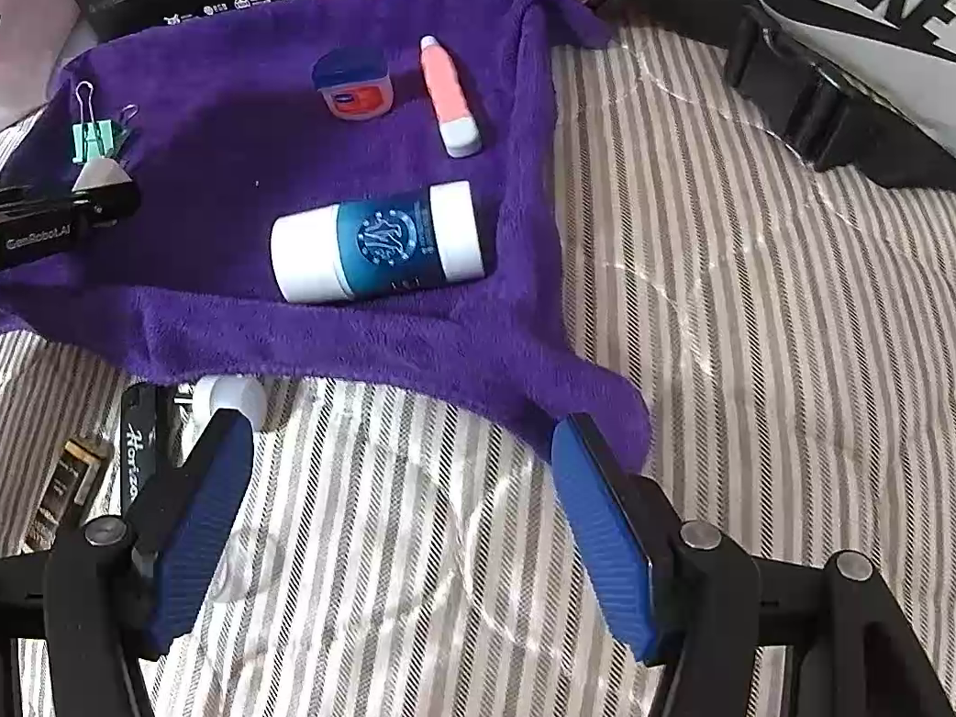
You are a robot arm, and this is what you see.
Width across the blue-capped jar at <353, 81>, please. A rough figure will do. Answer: 3cm
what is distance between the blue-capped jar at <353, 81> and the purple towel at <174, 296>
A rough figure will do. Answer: 13cm
